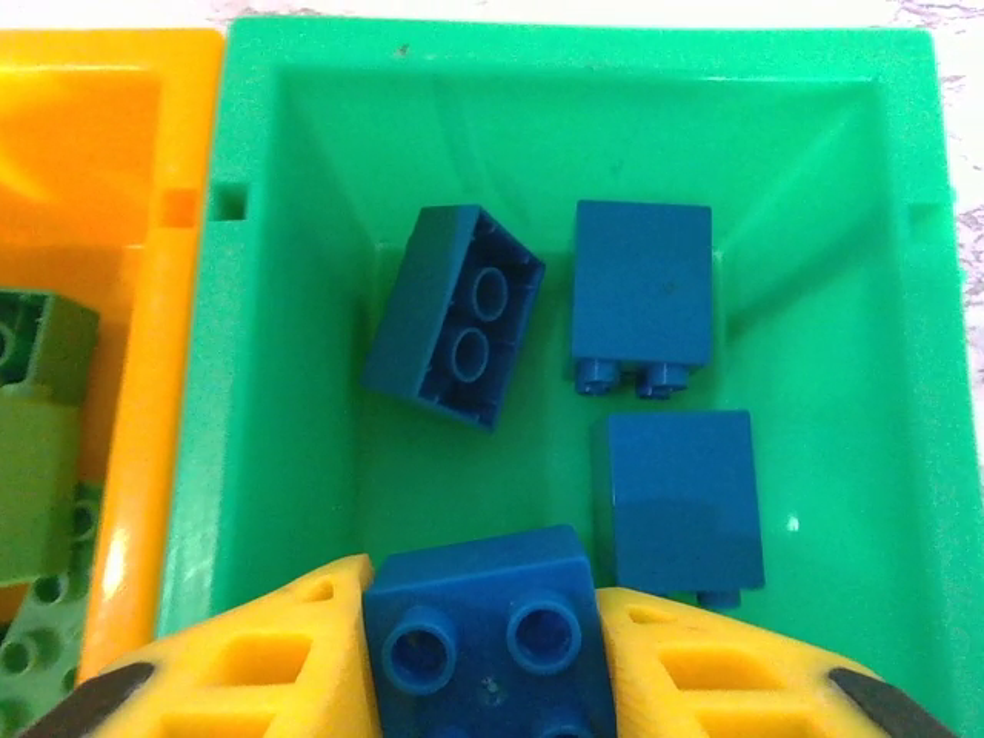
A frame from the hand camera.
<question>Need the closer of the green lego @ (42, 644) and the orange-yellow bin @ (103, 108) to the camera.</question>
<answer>orange-yellow bin</answer>
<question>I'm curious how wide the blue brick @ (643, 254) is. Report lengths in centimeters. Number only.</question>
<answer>3.1</answer>
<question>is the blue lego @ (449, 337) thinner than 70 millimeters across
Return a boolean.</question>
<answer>True</answer>
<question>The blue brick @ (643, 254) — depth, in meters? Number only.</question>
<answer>0.140</answer>
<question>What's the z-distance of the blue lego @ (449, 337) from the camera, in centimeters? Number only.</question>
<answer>14.3</answer>
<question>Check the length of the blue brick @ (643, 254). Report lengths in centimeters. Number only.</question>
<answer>4.8</answer>
